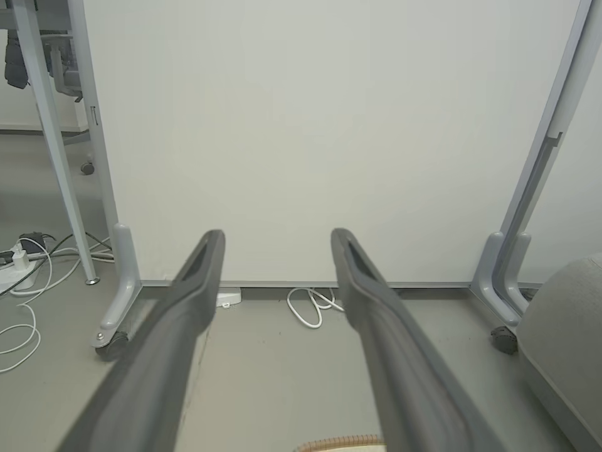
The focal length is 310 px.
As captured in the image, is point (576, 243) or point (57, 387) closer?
point (57, 387)

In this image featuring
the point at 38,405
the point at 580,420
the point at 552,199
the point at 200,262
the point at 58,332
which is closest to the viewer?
the point at 200,262

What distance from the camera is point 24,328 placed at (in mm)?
720

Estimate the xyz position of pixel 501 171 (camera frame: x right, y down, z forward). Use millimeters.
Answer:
(484, -131, 747)

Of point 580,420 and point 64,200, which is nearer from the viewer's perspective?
point 580,420

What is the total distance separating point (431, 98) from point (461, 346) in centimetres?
60.4

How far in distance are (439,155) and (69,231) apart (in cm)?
133.9

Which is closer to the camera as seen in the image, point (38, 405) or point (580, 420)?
point (580, 420)

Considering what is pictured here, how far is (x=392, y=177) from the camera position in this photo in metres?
0.727

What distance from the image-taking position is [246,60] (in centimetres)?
58.7

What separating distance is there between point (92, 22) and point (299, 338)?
806mm

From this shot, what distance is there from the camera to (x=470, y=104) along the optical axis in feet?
2.179

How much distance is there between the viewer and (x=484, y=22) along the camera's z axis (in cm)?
59.1

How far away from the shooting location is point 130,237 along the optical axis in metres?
0.743

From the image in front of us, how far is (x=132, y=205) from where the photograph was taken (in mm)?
706

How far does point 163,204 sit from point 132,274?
0.220 metres

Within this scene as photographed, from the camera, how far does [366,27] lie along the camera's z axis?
0.579 meters

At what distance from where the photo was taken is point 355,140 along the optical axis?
2.229 ft

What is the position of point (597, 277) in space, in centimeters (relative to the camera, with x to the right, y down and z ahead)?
(49.7, 8.7, 51.8)

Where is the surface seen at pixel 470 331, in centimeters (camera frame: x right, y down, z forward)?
(45.4, 28.1, 84.0)

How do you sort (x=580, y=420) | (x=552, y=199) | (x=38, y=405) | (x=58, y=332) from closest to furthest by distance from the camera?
(x=580, y=420) → (x=38, y=405) → (x=58, y=332) → (x=552, y=199)

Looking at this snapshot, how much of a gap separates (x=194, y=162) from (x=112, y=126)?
7.17 inches

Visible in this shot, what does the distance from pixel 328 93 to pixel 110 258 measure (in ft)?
2.925
